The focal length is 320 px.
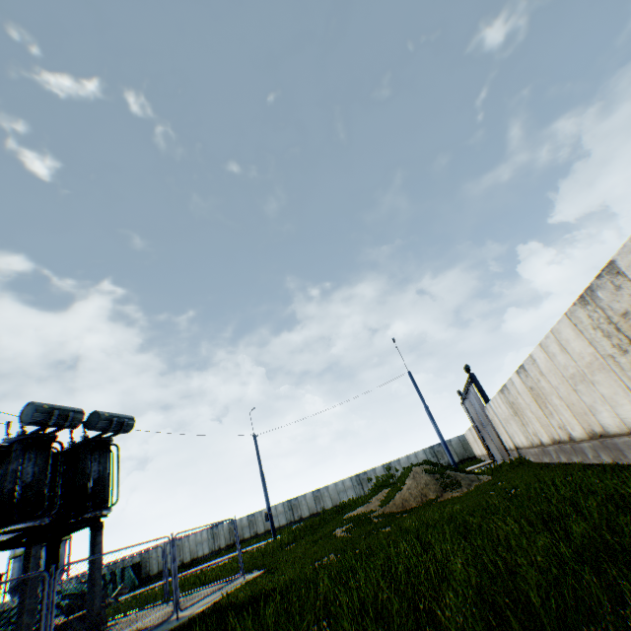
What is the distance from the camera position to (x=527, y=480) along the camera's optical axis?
37.1 feet

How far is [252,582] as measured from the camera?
413 inches

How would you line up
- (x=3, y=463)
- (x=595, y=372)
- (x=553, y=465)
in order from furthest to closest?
1. (x=553, y=465)
2. (x=3, y=463)
3. (x=595, y=372)

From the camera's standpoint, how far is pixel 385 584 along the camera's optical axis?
15.9 feet

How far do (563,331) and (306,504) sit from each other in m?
46.4

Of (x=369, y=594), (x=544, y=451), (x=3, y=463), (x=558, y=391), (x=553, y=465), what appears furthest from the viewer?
(x=544, y=451)

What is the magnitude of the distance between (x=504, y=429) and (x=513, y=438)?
3.64 ft

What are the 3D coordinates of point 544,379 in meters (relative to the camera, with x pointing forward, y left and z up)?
(10.73, -7.80, -2.16)

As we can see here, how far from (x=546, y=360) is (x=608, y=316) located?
396cm

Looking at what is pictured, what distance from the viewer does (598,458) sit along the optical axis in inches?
375

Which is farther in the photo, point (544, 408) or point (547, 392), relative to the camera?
point (544, 408)

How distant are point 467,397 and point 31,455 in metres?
29.0

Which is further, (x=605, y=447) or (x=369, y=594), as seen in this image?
(x=605, y=447)

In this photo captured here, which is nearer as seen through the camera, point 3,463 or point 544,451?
point 3,463

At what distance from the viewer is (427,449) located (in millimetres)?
42938

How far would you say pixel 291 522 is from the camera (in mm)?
45125

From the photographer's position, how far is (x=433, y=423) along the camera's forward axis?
2167 cm

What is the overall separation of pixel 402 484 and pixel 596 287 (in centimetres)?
1432

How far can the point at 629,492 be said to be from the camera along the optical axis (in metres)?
5.47

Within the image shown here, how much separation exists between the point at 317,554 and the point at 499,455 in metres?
21.4

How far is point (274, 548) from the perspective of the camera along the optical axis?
15.9 meters

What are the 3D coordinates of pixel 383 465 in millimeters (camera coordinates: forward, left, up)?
(43969, -9412, -20954)

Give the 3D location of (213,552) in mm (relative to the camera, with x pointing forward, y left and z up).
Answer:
(42000, 13584, -31566)
